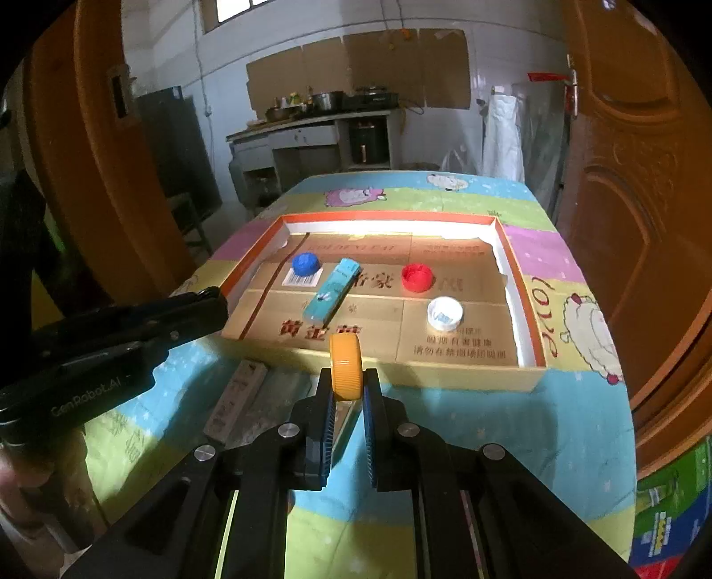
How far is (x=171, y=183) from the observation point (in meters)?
2.090

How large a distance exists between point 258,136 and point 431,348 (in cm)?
195.7

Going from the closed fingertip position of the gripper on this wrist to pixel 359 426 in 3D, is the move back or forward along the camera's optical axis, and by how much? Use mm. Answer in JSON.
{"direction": "forward", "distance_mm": 47}

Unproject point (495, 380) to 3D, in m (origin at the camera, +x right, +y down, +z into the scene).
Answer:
(0.099, 0.052, 0.166)

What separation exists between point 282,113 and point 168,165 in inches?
55.11

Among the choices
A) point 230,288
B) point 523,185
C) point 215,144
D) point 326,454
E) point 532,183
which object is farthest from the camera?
point 215,144

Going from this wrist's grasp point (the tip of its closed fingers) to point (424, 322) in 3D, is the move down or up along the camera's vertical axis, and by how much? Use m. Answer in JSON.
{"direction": "up", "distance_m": 0.021}

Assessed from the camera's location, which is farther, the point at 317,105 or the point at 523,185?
the point at 317,105

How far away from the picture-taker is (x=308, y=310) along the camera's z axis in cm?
24.8

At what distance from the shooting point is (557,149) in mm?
927

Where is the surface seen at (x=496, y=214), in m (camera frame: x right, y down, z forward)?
(0.234, -0.145, 0.381)

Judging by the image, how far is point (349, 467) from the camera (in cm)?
15.6

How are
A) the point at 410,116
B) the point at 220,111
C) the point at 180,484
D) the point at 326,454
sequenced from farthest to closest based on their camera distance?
the point at 220,111
the point at 410,116
the point at 326,454
the point at 180,484

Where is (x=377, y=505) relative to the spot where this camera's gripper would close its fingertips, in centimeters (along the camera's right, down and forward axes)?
(1.5, 8.5, 0.6)

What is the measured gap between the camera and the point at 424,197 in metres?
0.445

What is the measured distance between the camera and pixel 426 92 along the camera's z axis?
4.853 feet

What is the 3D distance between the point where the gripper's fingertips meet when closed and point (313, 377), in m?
0.087

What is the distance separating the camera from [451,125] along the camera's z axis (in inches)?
62.49

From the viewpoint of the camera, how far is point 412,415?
176 mm

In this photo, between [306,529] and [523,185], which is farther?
[523,185]

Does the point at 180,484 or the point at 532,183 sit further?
the point at 532,183

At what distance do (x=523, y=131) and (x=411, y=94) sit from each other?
2.871ft

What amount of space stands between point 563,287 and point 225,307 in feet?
1.085

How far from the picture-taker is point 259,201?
206.6 cm

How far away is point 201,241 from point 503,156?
71.31 inches

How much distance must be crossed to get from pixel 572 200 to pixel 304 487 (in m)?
1.132

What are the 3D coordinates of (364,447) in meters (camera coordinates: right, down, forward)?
(0.009, 0.095, 0.165)
